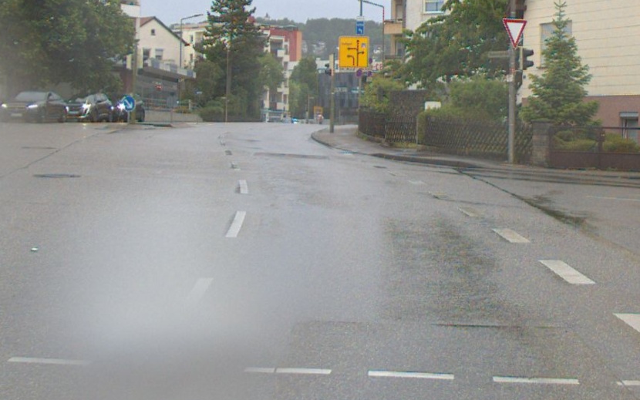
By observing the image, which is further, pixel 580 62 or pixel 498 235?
pixel 580 62

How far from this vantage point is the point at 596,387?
22.8 feet

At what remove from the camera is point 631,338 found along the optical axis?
8258 millimetres

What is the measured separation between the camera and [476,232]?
48.5ft

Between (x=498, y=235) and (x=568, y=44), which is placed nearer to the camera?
(x=498, y=235)

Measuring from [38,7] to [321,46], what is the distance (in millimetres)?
21178

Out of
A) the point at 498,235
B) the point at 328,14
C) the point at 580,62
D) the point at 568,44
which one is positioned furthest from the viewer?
the point at 328,14

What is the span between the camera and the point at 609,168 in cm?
2927

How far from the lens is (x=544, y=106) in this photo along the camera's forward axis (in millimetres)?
31483

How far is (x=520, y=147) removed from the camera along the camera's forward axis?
31645 mm

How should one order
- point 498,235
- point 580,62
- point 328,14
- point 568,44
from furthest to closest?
1. point 328,14
2. point 580,62
3. point 568,44
4. point 498,235

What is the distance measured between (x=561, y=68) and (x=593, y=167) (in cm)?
331

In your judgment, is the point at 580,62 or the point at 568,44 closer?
the point at 568,44

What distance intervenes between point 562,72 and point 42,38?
154 feet

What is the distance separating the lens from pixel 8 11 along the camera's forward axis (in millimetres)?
70969

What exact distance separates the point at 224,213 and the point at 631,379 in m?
9.73

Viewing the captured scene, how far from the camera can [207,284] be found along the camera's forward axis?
34.4 feet

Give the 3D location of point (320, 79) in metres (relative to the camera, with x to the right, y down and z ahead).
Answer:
(0.04, -5.74, 62.20)

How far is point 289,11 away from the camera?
61934 millimetres

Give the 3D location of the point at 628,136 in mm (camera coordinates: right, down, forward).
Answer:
(8599, -1663, 34072)

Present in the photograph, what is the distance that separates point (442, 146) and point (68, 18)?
141 ft

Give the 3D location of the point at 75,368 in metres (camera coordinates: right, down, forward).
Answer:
(-1.34, 0.88, 7.15)

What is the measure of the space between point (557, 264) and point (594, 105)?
20.2 meters
